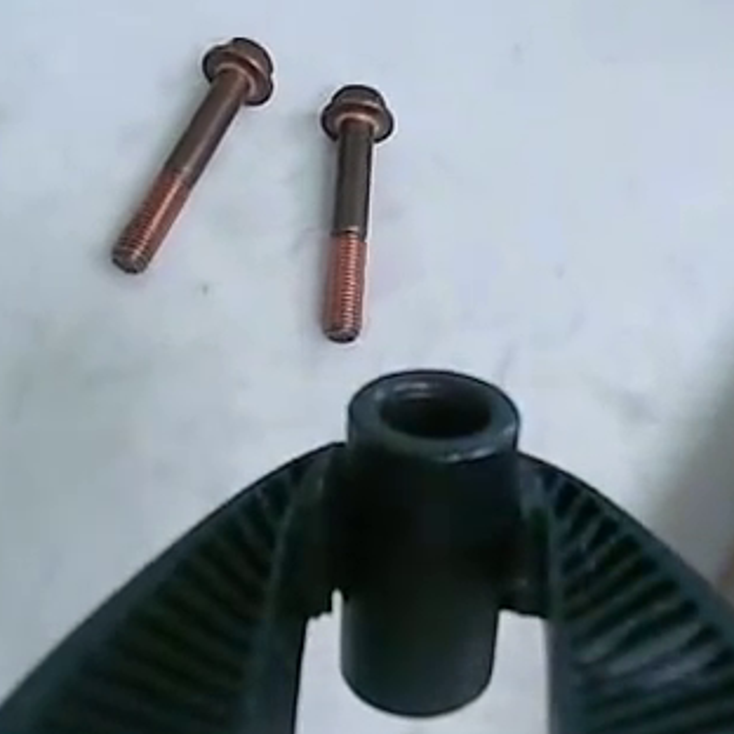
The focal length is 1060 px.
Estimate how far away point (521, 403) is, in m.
0.287
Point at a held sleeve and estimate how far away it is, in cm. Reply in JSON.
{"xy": [434, 586], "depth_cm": 12.1}
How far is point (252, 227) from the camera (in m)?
0.287
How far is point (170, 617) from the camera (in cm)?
9.9
